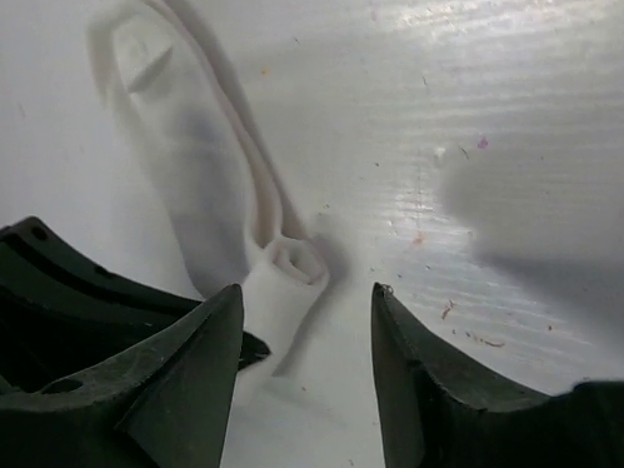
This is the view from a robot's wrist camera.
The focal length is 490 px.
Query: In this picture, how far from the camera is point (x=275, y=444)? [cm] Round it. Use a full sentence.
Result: The range from the camera to point (x=275, y=444) is 29 centimetres.
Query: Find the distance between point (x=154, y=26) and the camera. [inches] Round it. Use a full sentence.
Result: The distance between the lens and point (x=154, y=26) is 10 inches.
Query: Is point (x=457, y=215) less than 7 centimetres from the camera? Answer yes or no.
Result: no
